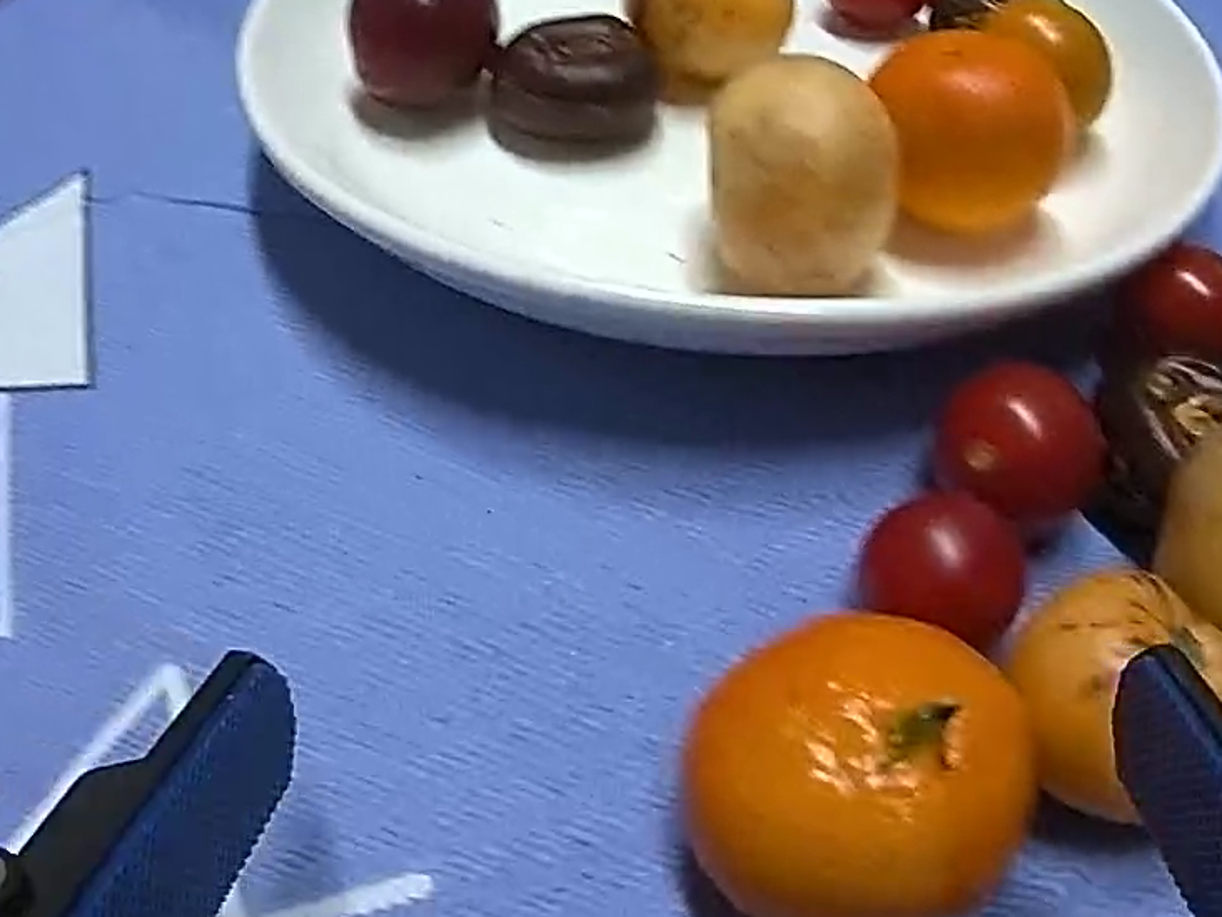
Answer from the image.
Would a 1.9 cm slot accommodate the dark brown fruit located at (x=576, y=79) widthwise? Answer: No
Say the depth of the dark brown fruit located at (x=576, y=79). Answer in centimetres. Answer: 22.8 cm
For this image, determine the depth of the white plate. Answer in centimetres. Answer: 21.7 cm
